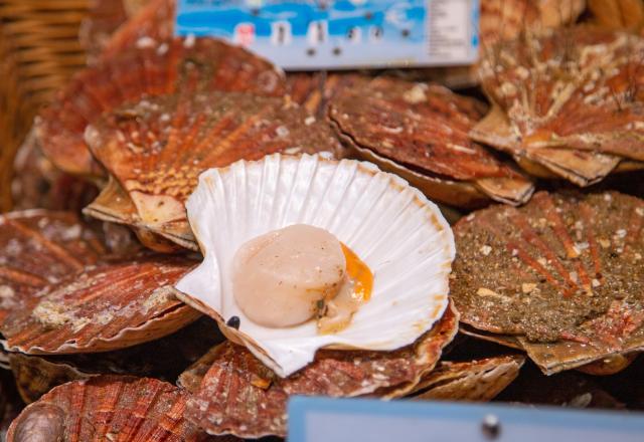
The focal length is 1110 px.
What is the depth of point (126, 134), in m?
0.567
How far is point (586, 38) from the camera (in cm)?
59.4
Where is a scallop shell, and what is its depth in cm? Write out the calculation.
Location: (335, 210)
Endpoints: (190, 224), (448, 272)
Size in the image = √((448 − 190)² + (272 − 224)²) = 262 px
Actual size ≈ 11.7 cm
Depth = focal length × actual size / size in the image = 1110 × 11.7 / 262 = 49.6 cm
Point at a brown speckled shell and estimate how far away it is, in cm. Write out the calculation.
Location: (329, 374)
Endpoints: (188, 404), (452, 338)
Size in the image = √((452 − 188)² + (404 − 338)²) = 272 px
Actual size ≈ 11.1 cm
Depth = focal length × actual size / size in the image = 1110 × 11.1 / 272 = 45.3 cm
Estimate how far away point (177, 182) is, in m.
0.536
